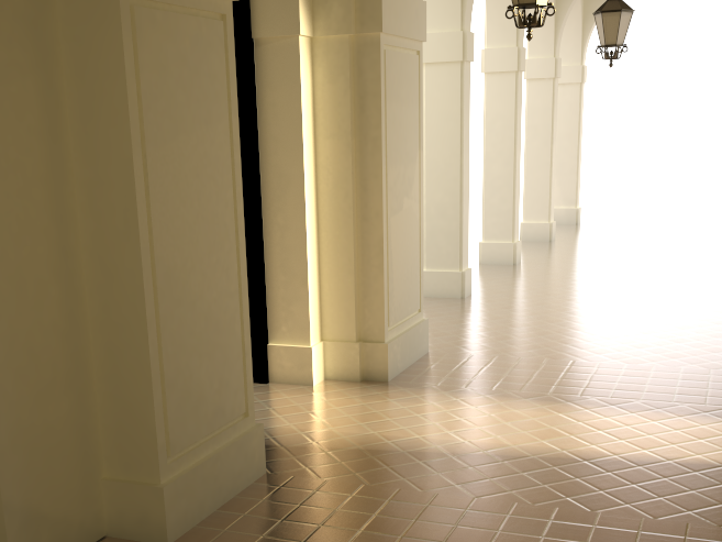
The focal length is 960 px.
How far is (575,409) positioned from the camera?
9264 millimetres

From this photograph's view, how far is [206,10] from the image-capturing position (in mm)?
6804

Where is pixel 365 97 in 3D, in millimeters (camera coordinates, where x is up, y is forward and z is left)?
(1741, 10149, -40)

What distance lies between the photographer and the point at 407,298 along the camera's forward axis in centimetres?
1112

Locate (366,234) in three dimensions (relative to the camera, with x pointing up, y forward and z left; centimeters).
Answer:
(37, 1035, -6)

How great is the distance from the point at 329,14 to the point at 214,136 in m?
3.55

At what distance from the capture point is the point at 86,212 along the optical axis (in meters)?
6.17

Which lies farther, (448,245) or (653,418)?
(448,245)

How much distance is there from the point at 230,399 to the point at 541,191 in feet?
53.7

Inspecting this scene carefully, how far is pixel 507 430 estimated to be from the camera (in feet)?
28.4

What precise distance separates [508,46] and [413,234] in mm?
8416

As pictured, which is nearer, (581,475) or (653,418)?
(581,475)

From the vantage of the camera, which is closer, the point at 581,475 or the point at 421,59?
the point at 581,475

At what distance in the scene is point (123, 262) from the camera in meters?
6.13

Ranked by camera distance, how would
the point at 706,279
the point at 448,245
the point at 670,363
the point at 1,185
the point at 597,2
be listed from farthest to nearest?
the point at 597,2 → the point at 706,279 → the point at 448,245 → the point at 670,363 → the point at 1,185

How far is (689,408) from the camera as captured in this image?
9216 mm

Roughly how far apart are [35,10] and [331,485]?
3.90 meters

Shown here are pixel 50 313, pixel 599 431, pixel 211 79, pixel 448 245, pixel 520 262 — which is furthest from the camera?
pixel 520 262

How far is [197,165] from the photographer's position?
6706 millimetres

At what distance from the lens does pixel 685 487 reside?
7.18 meters

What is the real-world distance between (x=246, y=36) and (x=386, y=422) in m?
4.09

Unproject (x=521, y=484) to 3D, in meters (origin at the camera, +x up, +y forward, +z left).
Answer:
(-1.64, 7.31, -1.24)

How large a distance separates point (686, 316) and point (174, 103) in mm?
9390
